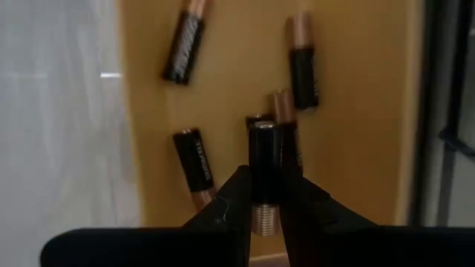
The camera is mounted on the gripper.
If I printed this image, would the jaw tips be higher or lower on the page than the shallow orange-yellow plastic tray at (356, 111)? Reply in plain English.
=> The jaw tips are lower in the image.
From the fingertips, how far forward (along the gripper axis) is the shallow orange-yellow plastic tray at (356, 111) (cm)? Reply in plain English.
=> In the pointing direction, the distance still to close between the jaws and the shallow orange-yellow plastic tray at (356, 111) is 1.5 cm.
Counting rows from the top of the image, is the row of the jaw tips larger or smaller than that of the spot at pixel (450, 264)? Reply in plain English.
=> The row number is smaller for the jaw tips.
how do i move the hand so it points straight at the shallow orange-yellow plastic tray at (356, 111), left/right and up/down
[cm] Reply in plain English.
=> Depth aside, aligning with the shallow orange-yellow plastic tray at (356, 111) needs a move of 4.5 cm to the right and 2.6 cm up.
